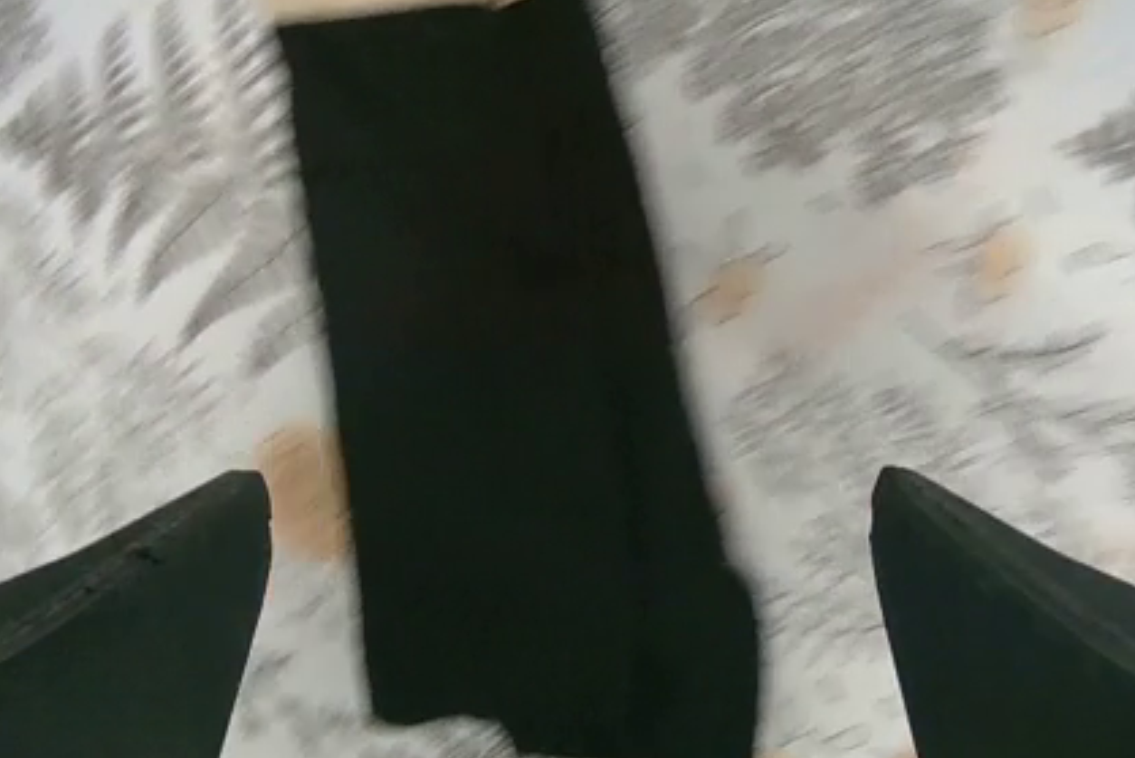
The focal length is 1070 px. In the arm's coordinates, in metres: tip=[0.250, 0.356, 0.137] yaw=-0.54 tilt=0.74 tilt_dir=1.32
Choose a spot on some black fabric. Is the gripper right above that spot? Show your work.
Black fabric: at (552, 588)
Going straight down, the gripper lands at: (703, 352)
Gap right in the image ≈ -0.038 m
Gap up in the image ≈ -0.063 m
Image right, in the arm's axes = (cos(yaw), sin(yaw)) = (cos(-0.54), sin(-0.54)) = (0.858, -0.514)
Image up, in the arm's axes = (-sin(yaw), cos(yaw)) = (0.514, 0.858)
Move = gap right × image right + gap up × image up = -0.038 × (0.858, -0.514) + (-0.063) × (0.514, 0.858) = (-0.065, -0.035) m
Goal = tip + move = (0.250, 0.356) + (-0.065, -0.035) = (0.185, 0.321) m
Length of the move = √((-0.065)² + (-0.035)²) = 0.074 m
Lined up (within 0.02 m)? 0.074 ≥ 0.02, so no
